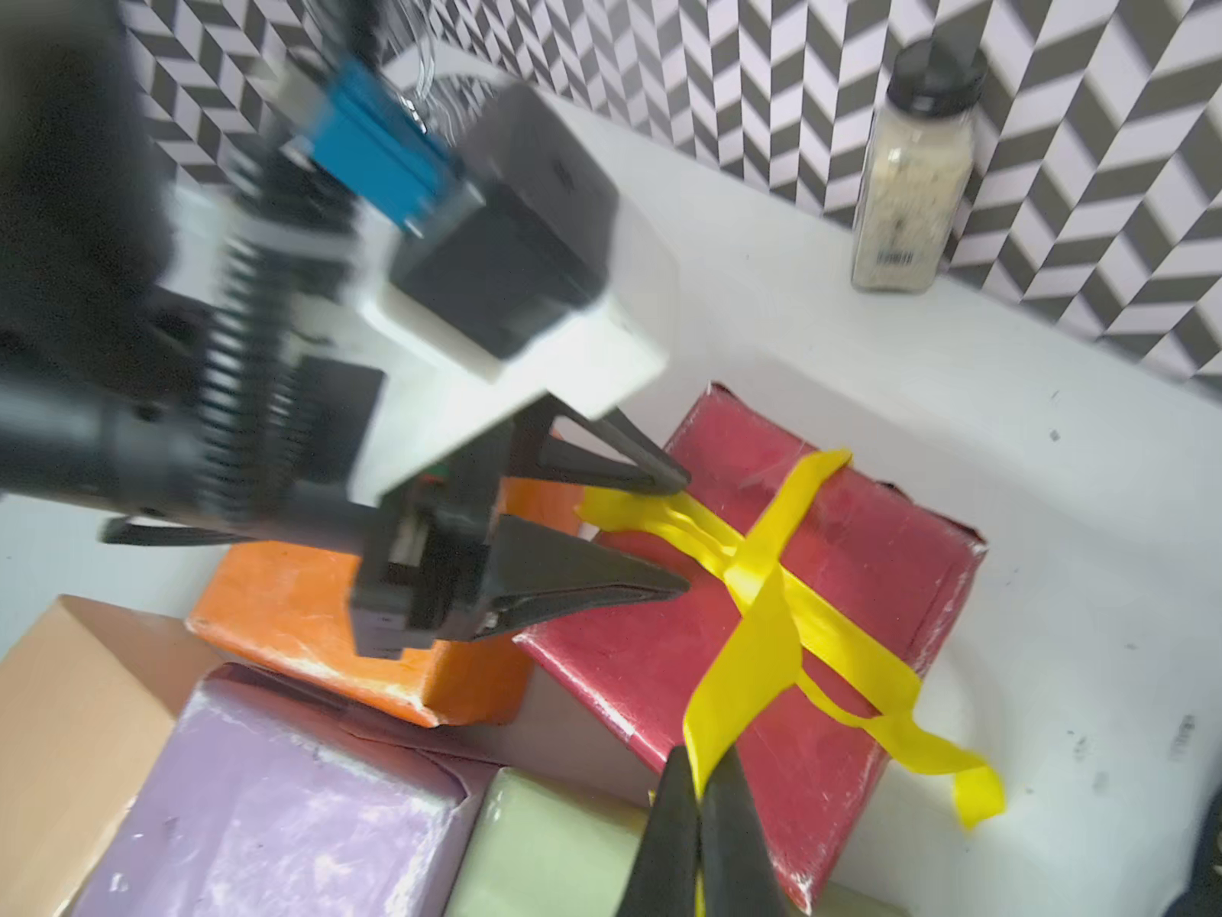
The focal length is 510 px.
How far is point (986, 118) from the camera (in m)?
0.286
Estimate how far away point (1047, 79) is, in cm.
26.1
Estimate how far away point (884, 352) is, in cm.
33.4
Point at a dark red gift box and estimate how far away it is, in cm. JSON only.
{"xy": [889, 562], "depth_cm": 20.0}
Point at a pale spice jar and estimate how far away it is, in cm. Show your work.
Pixel: (919, 150)
Edges: (866, 157), (969, 177)
Size in pixels = √((969 − 866)² + (177 − 157)²) = 105 px
Real size ≈ 5.8 cm
Depth = focal length × real size ÷ size in pixels = 510 × 5.8 ÷ 105 = 28.2 cm
